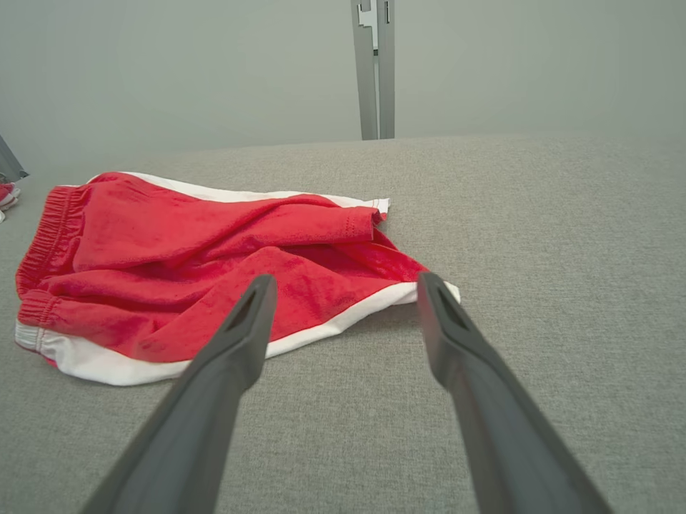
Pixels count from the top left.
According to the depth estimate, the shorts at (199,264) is 282 mm from the camera.
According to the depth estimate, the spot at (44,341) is 228 mm from the camera.
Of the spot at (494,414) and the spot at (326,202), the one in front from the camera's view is the spot at (494,414).
